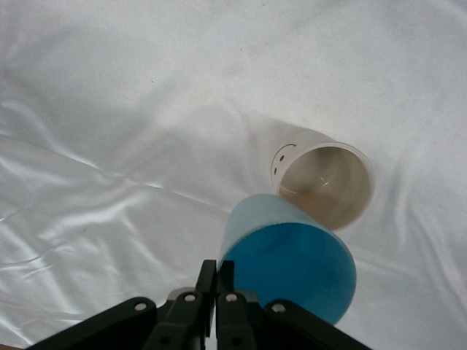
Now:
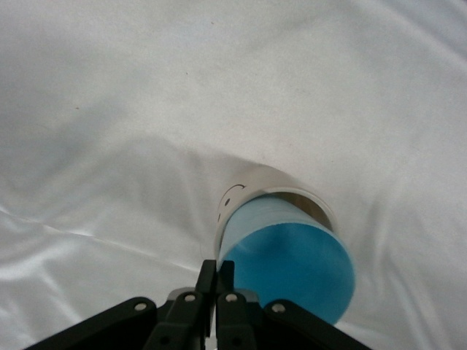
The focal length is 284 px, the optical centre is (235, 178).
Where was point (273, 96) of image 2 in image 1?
[314, 67]
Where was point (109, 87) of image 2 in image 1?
[178, 63]
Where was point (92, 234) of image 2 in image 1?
[162, 186]
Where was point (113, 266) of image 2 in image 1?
[178, 213]
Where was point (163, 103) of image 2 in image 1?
[221, 76]
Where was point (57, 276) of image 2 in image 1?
[134, 220]
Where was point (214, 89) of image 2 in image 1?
[263, 62]
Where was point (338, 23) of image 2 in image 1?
out of view
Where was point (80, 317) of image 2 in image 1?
[152, 254]
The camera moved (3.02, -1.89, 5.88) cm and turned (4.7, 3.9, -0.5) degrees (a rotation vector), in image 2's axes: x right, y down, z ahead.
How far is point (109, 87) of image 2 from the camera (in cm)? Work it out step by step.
Match in image 1: (178, 63)
Lens distortion: small
Without the rotation = (178, 63) rotated by (-4.7, -3.9, 0.5) degrees = (160, 87)
Shift in x = 160 - 109 = 51 px
Pixels from centre = 160 - 235 = -75 px
Depth = (focal length · move right - pixels from centre · move ahead) / shift = (284 · 3.02 - (-75) · 5.88) / 51 = (857.68 - (-441)) / 51 = 1298.68 / 51 = 25.5 cm
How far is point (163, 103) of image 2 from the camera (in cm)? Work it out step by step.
Match in image 1: (221, 76)
Lens distortion: small
Without the rotation = (221, 76) rotated by (-4.7, -3.9, 0.5) degrees = (203, 101)
Shift in x = 203 - 163 = 40 px
Pixels from centre = 203 - 235 = -32 px
Depth = (focal length · move right - pixels from centre · move ahead) / shift = (284 · 3.02 - (-32) · 5.88) / 40 = (857.68 - (-188.16)) / 40 = 1045.84 / 40 = 26.1 cm
